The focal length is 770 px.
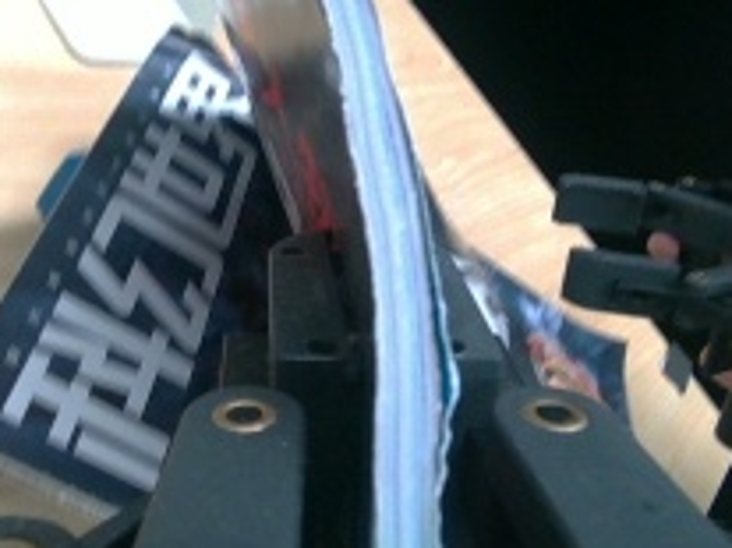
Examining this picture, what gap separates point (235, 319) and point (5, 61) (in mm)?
162

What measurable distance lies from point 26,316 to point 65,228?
1.28 inches

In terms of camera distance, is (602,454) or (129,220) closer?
(602,454)

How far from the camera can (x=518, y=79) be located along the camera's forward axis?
1225 mm

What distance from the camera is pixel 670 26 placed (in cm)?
109.0

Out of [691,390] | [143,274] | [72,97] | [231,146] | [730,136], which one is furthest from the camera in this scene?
[730,136]

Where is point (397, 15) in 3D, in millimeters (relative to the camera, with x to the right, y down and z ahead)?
(24, -206, 610)

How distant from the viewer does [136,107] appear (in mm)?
251

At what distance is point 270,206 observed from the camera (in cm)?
27.0

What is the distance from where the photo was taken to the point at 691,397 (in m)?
0.561

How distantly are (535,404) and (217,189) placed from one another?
19.6 centimetres

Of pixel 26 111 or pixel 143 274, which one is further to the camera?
pixel 26 111

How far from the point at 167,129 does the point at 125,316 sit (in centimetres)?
8.2

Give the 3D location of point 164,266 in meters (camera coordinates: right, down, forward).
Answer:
(-0.060, -0.002, 0.221)

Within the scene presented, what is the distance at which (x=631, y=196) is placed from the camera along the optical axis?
378mm

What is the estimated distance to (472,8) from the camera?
1275mm

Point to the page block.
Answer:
(387, 358)

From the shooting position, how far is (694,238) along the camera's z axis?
36.2cm
